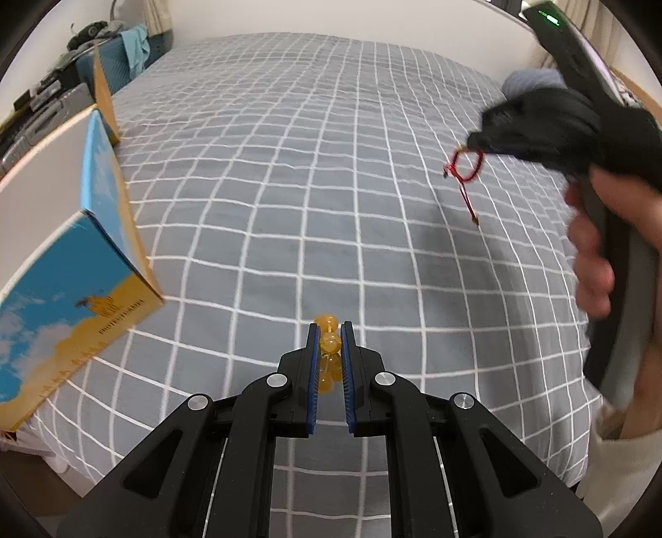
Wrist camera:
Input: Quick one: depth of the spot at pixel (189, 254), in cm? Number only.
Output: 20.5
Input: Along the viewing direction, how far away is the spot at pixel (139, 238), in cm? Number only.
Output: 21.2
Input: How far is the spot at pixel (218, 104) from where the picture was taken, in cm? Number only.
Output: 39.6
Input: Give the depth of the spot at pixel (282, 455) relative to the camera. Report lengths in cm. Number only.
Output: 13.6
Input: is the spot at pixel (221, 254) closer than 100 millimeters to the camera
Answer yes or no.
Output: No
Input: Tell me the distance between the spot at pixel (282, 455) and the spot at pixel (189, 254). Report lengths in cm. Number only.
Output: 18.1
